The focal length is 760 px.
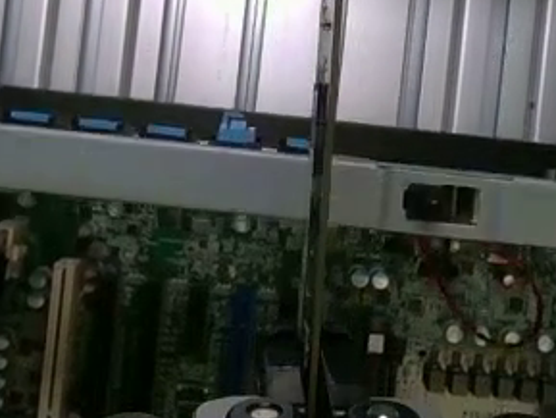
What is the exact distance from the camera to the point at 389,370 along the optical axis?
1.155ft

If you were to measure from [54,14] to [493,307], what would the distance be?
0.248 meters

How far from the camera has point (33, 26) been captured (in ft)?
1.166

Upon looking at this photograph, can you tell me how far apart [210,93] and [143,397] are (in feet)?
0.475

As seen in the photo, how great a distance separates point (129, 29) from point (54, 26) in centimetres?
3.6

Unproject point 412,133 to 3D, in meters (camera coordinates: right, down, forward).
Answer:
(0.062, -0.035, 0.353)

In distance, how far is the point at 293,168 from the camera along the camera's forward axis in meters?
0.198

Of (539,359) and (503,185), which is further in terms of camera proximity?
(539,359)

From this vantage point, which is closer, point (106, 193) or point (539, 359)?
point (106, 193)

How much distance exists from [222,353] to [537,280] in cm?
14.8

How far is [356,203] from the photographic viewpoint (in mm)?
199

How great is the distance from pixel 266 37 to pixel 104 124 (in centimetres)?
8.8

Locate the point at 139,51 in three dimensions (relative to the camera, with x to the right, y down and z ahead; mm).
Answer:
(-67, -76, 359)

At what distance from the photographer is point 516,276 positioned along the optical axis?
35.5 centimetres

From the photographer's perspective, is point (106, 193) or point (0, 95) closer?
point (106, 193)

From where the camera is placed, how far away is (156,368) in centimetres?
35.4

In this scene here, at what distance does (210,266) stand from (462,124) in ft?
0.453

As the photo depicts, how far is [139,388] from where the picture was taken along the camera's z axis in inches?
13.94

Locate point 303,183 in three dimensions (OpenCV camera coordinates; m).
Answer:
(0.006, -0.007, 0.198)

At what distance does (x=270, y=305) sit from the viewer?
0.354 metres

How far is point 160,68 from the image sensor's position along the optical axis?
360 millimetres
